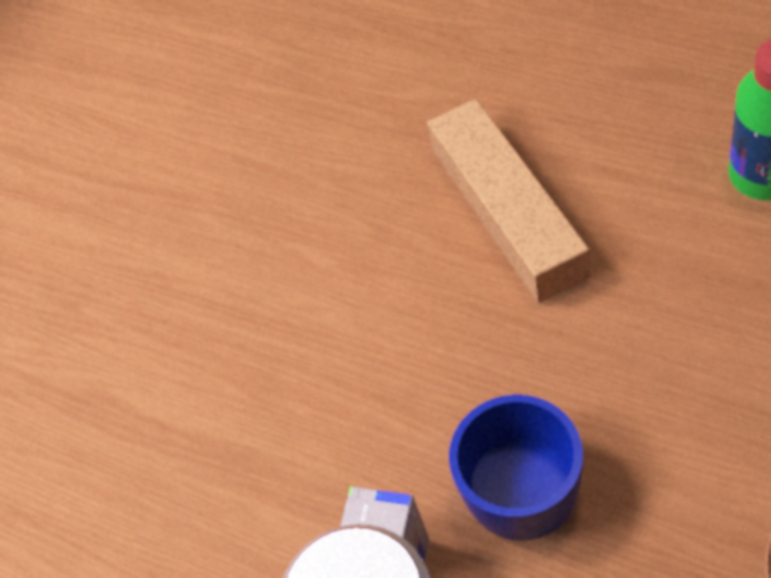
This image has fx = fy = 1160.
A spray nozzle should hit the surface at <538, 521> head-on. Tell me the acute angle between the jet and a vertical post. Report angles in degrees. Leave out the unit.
87
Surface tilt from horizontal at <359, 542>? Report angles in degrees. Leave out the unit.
0
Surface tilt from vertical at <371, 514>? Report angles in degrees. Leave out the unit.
90
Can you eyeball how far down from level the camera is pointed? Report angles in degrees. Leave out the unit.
55
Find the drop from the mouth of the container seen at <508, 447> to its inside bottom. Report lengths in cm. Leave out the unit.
3.8
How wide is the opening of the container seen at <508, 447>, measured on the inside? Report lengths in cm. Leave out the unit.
5.9
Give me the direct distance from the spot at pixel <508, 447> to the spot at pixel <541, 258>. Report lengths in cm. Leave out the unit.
11.3
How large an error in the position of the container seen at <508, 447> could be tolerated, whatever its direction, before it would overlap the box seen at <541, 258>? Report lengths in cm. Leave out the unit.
8.4
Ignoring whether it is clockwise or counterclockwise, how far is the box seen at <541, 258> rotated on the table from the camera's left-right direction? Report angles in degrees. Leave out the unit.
65
